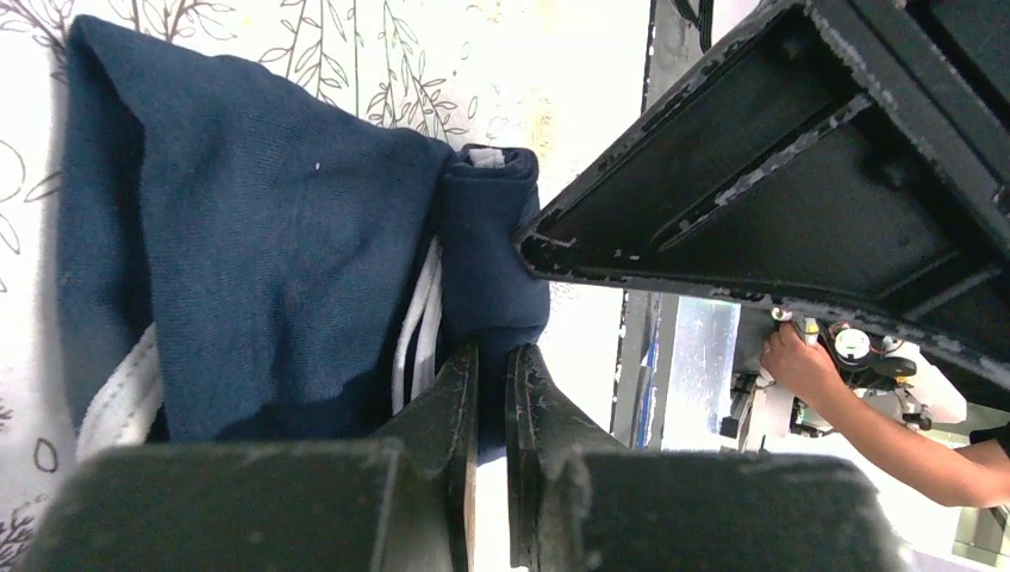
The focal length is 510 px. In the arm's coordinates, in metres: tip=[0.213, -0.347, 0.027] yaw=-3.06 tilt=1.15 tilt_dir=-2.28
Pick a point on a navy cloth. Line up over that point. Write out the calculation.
Navy cloth: at (254, 209)
Where the gripper would land: (477, 351)
Offset right in the picture ≈ -0.069 m
Offset up in the picture ≈ 0.043 m
Picture right, in the arm's axes = (cos(yaw), sin(yaw)) = (cos(-3.06), sin(-3.06)) = (-0.997, -0.082)
Picture up, in the arm's axes = (-sin(yaw), cos(yaw)) = (0.082, -0.997)
Move = offset right × picture right + offset up × picture up = -0.069 × (-0.997, -0.082) + 0.043 × (0.082, -0.997) = (0.072, -0.037) m
New position = tip + move = (0.213, -0.347) + (0.072, -0.037) = (0.285, -0.384) m
Length of the move = √(0.072² + (-0.037)²) = 0.081 m
Already lined up (within 0.02 m)? 0.081 ≥ 0.02, so no
